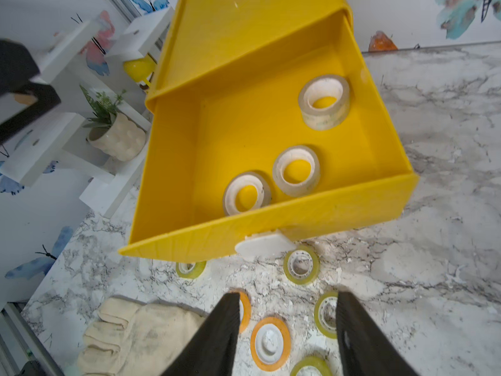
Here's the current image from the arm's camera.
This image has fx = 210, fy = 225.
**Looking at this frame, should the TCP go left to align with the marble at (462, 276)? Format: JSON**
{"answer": false}

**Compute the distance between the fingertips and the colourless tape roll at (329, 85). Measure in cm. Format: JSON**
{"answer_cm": 17.4}

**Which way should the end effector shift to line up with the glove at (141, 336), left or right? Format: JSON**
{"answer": "left"}

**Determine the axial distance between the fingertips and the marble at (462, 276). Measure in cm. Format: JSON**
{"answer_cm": 11.0}

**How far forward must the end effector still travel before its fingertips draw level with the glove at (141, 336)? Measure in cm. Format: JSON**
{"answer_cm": 13.3}

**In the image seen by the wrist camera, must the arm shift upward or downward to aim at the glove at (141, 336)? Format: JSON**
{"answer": "down"}

